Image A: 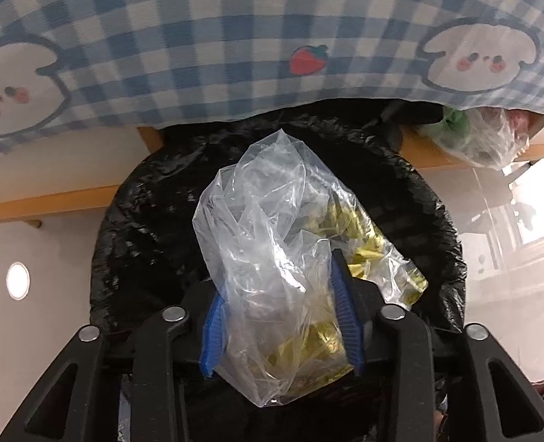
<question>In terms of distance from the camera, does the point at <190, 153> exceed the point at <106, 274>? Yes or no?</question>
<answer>Yes.</answer>
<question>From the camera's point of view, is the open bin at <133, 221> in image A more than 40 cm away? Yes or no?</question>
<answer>No.</answer>
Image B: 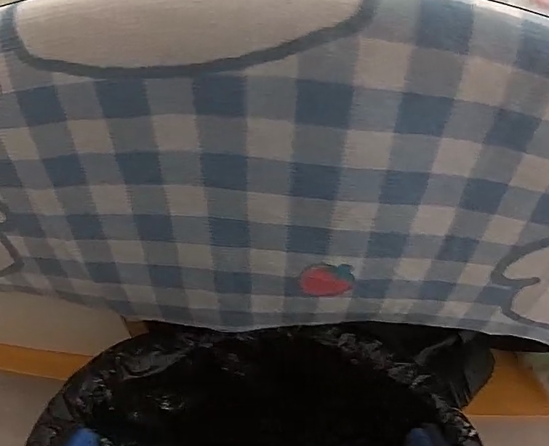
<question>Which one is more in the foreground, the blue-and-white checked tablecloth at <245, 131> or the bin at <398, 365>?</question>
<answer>That would be the blue-and-white checked tablecloth.</answer>
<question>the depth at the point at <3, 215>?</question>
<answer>That's 17.1 cm.</answer>
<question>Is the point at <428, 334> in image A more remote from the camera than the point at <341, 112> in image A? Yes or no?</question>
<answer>No.</answer>
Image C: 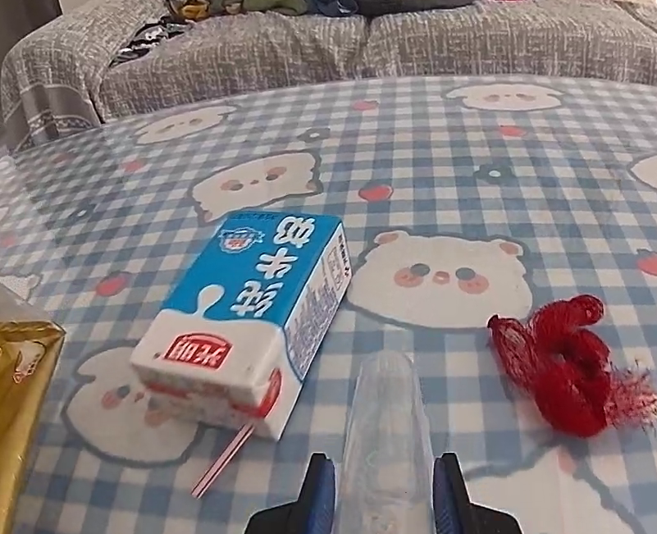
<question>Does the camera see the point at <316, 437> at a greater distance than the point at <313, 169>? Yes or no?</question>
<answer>No.</answer>
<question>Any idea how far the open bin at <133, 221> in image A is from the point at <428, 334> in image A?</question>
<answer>My estimate is 20.1 cm.</answer>
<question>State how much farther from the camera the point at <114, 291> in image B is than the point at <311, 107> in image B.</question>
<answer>Estimated 7.7 cm.</answer>
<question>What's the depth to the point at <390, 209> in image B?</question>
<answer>It's 15.5 cm away.</answer>
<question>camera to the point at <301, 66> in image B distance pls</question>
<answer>About 11.9 cm.</answer>
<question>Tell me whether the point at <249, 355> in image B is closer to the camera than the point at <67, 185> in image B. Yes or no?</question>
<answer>No.</answer>
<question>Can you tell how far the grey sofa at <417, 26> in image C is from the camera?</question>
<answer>About 93.6 cm from the camera.</answer>
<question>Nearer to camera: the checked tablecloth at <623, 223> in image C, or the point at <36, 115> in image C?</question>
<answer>The checked tablecloth at <623, 223> in image C is nearer the lens.</answer>
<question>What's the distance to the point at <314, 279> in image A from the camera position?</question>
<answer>10.3 cm or so.</answer>
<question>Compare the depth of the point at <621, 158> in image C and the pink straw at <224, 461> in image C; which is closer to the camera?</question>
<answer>The pink straw at <224, 461> in image C is in front.</answer>
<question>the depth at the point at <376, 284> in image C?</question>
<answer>Close to 27.7 cm.</answer>
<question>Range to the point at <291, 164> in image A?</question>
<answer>Close to 11.8 cm.</answer>
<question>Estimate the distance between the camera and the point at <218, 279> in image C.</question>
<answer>The camera is 23.7 cm from the point at <218, 279> in image C.</answer>
